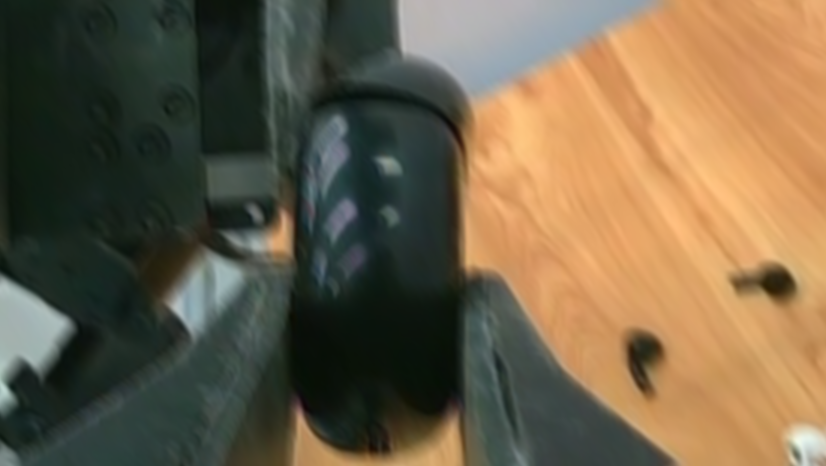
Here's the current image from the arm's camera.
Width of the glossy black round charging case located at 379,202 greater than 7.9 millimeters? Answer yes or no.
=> Yes.
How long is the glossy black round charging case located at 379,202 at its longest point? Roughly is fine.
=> 48 millimeters.
